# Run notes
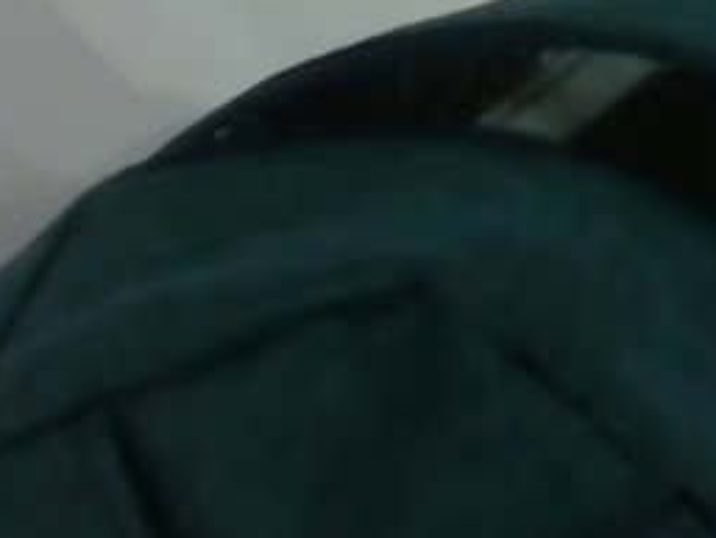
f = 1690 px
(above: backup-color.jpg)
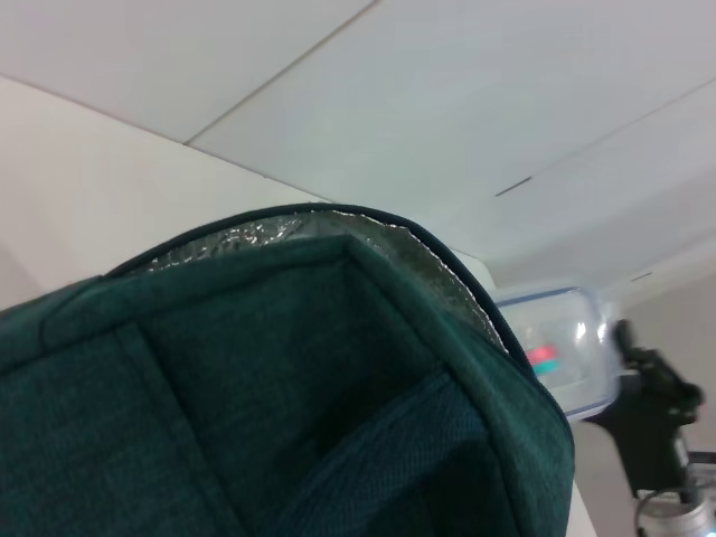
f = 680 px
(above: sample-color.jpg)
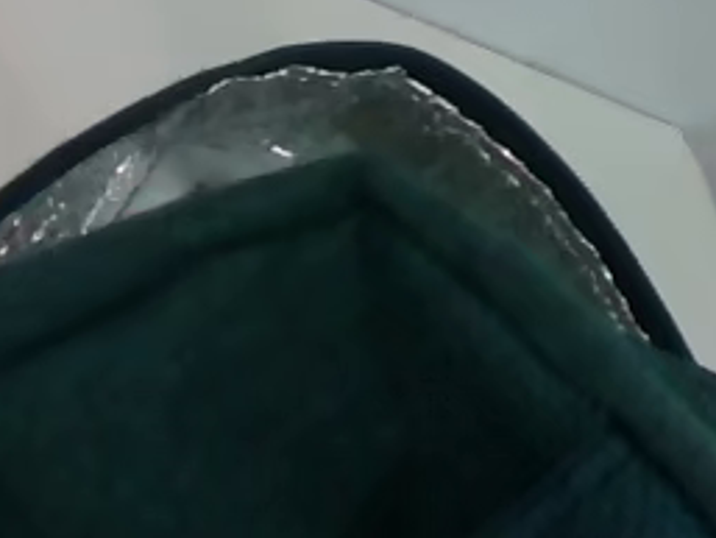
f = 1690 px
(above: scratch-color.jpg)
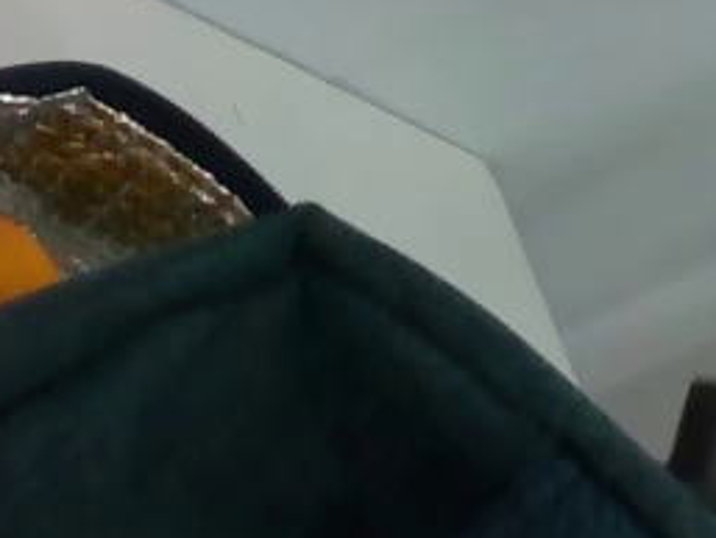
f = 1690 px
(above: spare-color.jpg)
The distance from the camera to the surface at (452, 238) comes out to 0.87 metres.
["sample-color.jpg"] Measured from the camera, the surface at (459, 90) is 0.54 metres away.
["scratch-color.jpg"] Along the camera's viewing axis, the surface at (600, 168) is 0.84 metres out.
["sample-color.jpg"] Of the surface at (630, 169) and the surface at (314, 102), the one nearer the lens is the surface at (314, 102).
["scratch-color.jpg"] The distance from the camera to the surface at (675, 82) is 0.89 metres.
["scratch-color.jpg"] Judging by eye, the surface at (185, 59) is 0.56 metres from the camera.
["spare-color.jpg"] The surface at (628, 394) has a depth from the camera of 1.63 metres.
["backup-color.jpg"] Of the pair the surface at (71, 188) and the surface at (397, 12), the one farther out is the surface at (397, 12).
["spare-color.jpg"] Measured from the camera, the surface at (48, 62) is 0.52 metres away.
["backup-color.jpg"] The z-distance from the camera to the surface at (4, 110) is 0.36 metres.
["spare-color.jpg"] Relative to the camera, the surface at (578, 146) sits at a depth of 1.00 metres.
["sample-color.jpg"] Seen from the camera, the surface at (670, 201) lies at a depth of 0.95 metres.
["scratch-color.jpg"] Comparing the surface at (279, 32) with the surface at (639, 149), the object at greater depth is the surface at (639, 149).
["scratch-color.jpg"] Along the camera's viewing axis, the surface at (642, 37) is 0.81 metres out.
